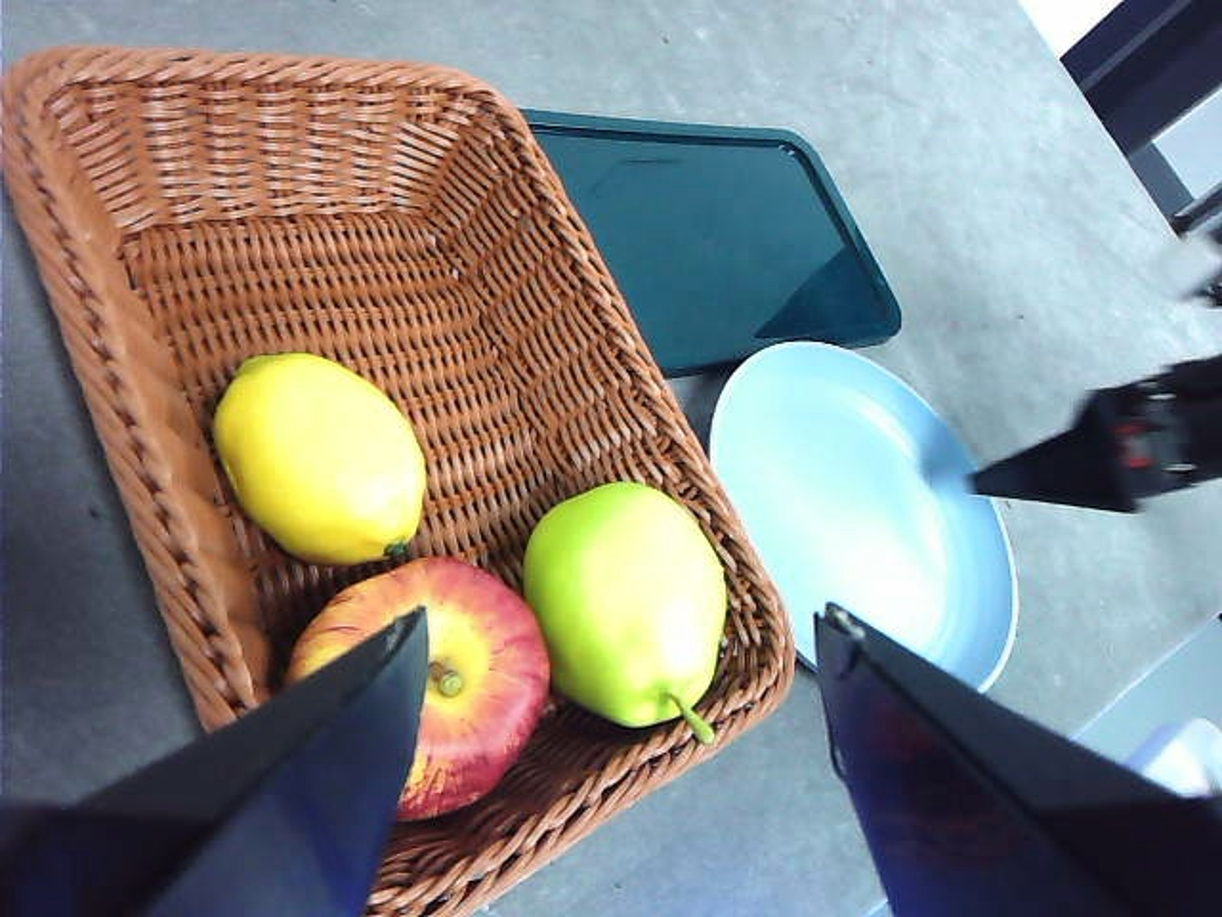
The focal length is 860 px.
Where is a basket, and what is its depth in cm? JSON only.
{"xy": [222, 209], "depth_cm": 34.6}
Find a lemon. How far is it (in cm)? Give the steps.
Position in the image: (319, 453)
Edges: (221, 402), (419, 521)
Size in pixels = sqrt((419 - 221)**2 + (521 - 402)**2) = 231 px
Actual size ~ 7.2 cm
Depth = focal length * actual size / size in pixels = 860 * 7.2 / 231 = 26.8 cm
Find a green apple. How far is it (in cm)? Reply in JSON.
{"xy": [625, 581], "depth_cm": 27.7}
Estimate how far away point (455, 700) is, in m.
0.244
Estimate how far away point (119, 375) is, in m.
0.246
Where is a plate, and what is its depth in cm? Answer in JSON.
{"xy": [842, 472], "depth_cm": 47.3}
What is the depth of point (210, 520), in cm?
26.5
